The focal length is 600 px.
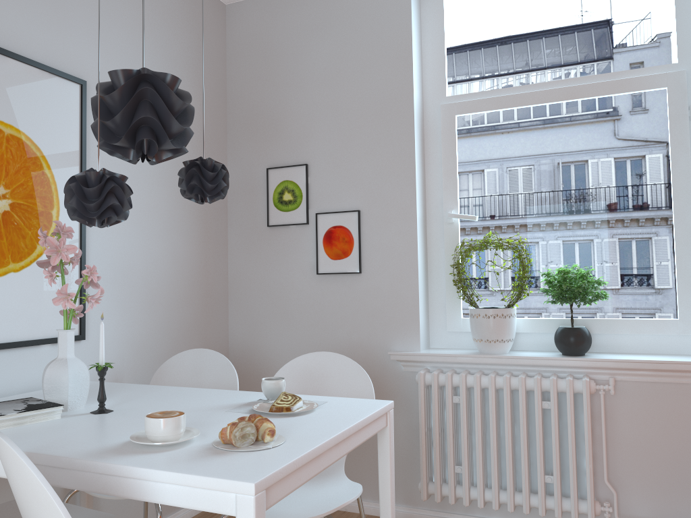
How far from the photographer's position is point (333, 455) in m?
1.44

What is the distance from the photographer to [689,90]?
2.64m

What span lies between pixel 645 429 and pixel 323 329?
1.52 m

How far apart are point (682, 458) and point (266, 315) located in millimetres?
2015

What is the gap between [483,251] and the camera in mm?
2960

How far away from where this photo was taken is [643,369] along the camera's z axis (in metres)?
2.47

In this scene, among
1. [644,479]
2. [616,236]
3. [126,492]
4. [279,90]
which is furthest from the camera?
[279,90]

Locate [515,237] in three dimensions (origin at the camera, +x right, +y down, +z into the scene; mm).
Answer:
(910, -74, 2901)

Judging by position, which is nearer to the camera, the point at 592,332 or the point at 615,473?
the point at 615,473

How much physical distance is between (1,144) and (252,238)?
1.45m

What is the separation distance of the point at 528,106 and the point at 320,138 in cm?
105

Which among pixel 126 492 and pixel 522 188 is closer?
pixel 126 492

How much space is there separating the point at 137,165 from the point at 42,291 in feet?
2.50

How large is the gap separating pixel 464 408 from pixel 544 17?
1.91 meters

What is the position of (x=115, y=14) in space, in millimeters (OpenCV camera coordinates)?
(-934, -1049, 2635)

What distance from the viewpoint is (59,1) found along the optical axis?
235 centimetres

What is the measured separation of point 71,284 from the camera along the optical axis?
92.2 inches

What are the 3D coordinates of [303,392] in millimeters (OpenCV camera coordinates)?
(-92, 545, 2330)

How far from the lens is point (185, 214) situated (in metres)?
3.03

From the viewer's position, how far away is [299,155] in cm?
321

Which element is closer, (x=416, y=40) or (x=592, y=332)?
(x=592, y=332)

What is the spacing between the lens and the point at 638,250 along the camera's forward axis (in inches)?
106

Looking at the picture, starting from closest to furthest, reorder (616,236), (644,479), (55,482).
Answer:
(55,482), (644,479), (616,236)
